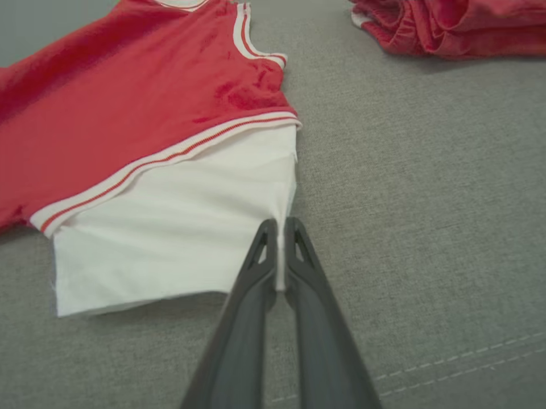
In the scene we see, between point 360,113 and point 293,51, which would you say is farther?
point 293,51

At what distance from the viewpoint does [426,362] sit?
11.3cm

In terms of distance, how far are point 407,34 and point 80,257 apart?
24.9cm

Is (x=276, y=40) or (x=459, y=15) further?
(x=276, y=40)

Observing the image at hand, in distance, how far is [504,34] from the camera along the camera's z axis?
0.632 ft

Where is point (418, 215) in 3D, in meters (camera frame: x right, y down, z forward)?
(0.073, 0.006, 0.143)

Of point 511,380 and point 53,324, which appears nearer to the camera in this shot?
point 511,380

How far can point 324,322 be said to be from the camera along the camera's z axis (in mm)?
63

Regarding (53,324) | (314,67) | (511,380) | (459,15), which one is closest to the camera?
(511,380)

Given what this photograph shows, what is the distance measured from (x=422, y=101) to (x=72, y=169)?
23.4cm

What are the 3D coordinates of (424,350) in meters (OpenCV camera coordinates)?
(0.062, 0.060, 0.115)

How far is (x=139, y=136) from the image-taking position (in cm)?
18.8

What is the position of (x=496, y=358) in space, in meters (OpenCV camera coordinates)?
(0.092, 0.063, 0.112)

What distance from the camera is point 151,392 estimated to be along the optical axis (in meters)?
0.12

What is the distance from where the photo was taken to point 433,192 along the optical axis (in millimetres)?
149

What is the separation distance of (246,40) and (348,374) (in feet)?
0.91

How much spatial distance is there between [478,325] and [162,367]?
138mm

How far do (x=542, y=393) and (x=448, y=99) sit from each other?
0.17m

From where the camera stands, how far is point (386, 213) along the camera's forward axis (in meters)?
0.14

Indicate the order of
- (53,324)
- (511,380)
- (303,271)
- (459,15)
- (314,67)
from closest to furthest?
(303,271) → (511,380) → (53,324) → (459,15) → (314,67)

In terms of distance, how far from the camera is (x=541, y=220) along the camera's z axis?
5.37 inches

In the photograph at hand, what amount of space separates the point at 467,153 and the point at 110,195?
0.666ft

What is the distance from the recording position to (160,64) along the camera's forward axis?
0.791ft
